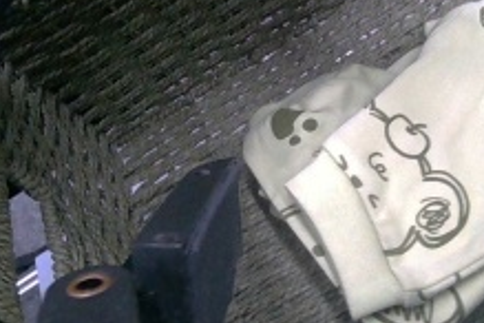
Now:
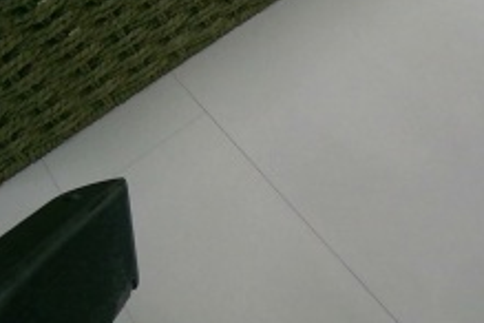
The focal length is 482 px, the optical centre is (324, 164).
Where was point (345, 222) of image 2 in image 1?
out of view
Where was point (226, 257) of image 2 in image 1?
out of view
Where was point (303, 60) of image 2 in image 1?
out of view
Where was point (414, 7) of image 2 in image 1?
out of view
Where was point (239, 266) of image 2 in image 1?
out of view
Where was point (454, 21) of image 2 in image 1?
out of view
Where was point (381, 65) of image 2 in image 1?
out of view
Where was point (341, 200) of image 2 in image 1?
out of view
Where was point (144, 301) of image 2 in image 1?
out of view
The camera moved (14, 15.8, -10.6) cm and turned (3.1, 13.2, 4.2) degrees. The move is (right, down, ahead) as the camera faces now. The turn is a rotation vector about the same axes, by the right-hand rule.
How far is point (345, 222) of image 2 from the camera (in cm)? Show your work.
In image 1: out of view, so can't triangulate
Depth by eye ≈ 23.3 cm
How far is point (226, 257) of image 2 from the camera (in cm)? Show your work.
In image 1: out of view, so can't triangulate
Depth by eye ≈ 23.2 cm
